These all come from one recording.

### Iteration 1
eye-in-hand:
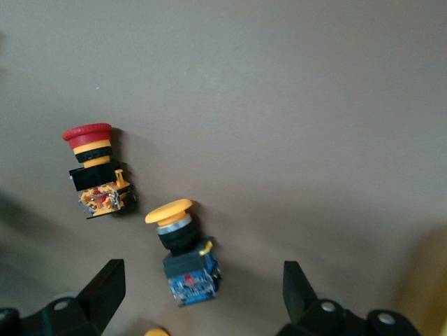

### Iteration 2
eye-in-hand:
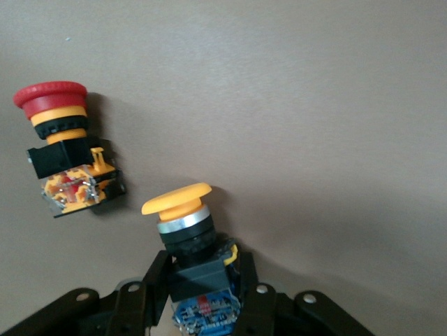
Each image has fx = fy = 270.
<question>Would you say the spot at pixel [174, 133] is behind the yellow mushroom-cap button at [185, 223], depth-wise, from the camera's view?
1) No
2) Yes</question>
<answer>2</answer>
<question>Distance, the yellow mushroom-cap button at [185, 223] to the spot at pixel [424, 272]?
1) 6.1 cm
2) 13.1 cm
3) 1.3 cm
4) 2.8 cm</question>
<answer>2</answer>
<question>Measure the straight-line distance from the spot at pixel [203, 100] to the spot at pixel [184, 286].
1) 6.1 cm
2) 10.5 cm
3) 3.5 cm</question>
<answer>2</answer>
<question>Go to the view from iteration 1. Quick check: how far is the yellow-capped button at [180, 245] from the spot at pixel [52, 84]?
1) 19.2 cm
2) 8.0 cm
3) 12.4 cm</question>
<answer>1</answer>
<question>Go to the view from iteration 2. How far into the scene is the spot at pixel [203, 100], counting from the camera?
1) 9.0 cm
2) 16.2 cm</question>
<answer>2</answer>
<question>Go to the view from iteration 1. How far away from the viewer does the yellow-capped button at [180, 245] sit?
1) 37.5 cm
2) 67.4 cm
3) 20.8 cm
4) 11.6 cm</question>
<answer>3</answer>
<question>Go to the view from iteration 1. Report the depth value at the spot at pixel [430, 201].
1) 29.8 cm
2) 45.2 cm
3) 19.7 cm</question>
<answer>3</answer>
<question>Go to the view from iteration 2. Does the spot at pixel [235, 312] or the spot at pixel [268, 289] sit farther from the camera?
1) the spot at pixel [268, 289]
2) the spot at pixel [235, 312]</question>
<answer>2</answer>
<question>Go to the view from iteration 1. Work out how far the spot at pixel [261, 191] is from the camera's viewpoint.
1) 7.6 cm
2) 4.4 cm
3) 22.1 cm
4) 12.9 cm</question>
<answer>3</answer>
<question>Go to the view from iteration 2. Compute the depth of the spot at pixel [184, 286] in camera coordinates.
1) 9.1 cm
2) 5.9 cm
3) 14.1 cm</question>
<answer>3</answer>
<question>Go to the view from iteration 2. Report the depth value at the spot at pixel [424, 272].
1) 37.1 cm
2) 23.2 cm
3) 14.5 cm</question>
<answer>3</answer>
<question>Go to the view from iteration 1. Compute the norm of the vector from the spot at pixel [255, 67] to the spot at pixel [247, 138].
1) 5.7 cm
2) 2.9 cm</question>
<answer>1</answer>
